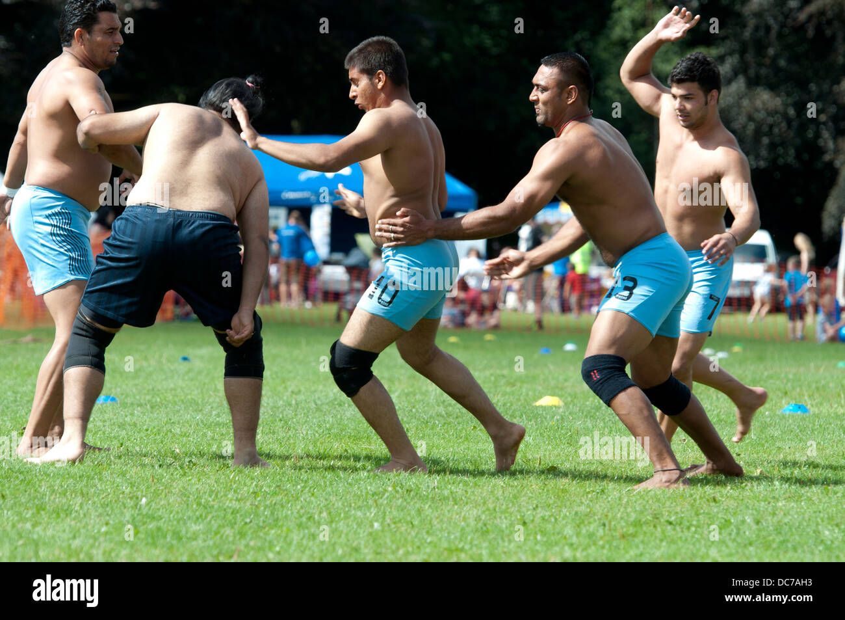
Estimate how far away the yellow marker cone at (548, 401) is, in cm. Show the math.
Edges: (534, 403), (563, 403)
Real size: about 24.4 cm
Apparent size = 563 - 534 = 29 px
Focal length: about 2010 px
Distance = focal length * real size / apparent size = 2010 * 24.4 / 29 = 1691.2 cm
